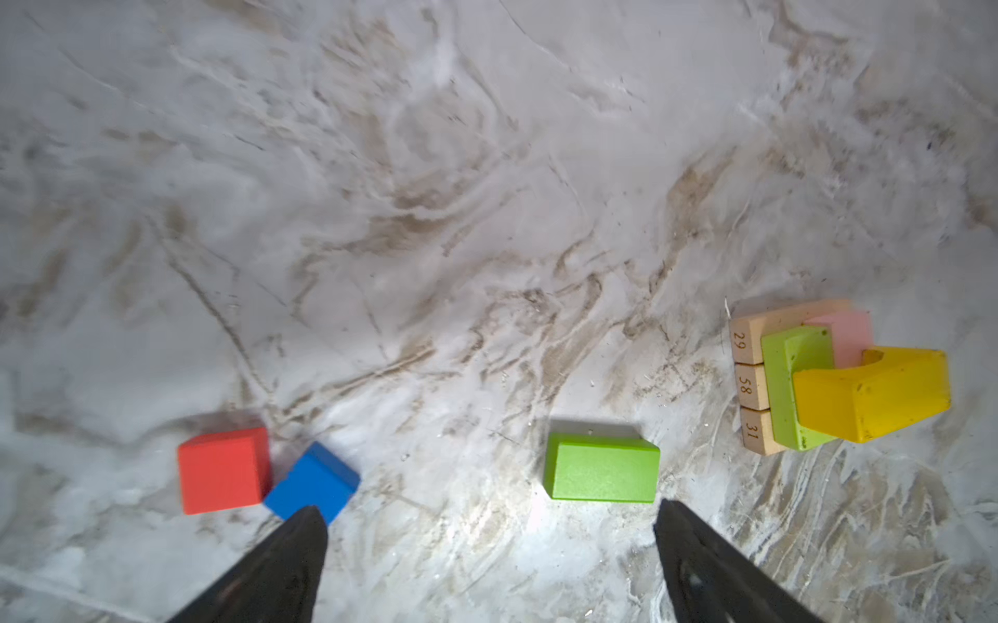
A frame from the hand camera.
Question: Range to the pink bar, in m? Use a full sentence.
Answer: The pink bar lies at roughly 0.196 metres from the camera.

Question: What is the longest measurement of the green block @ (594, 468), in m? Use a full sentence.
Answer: The actual length of the green block @ (594, 468) is close to 0.063 metres.

